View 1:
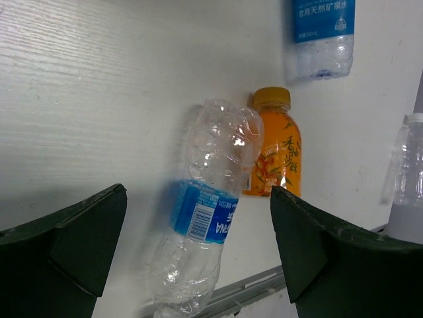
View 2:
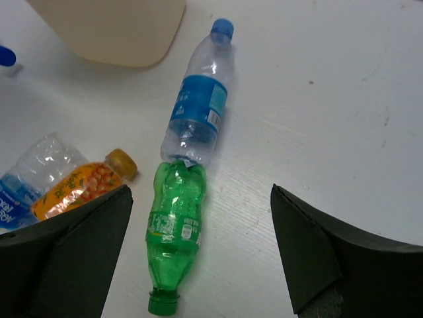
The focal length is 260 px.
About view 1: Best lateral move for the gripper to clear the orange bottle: left.
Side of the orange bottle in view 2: left.
